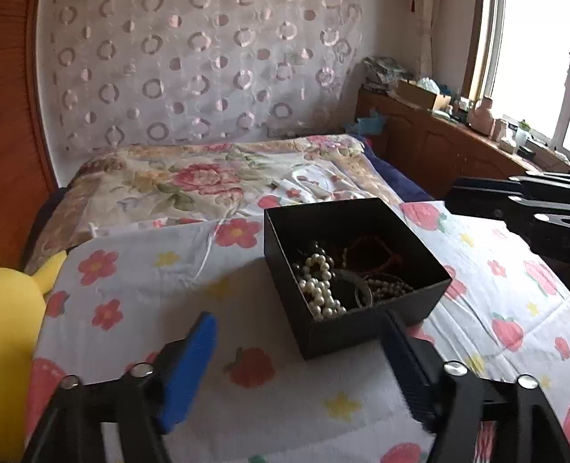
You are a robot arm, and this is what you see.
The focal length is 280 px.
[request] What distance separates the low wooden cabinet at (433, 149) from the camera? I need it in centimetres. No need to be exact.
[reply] About 145 cm from the camera.
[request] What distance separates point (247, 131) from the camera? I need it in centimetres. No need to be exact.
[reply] About 196 cm from the camera.
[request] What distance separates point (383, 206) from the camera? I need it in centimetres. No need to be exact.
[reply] About 27 cm from the camera.
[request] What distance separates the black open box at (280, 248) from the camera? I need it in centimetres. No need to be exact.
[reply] About 21 cm from the camera.
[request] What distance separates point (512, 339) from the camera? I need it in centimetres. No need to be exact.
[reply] About 20 cm from the camera.
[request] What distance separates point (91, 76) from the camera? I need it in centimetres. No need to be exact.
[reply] About 128 cm from the camera.
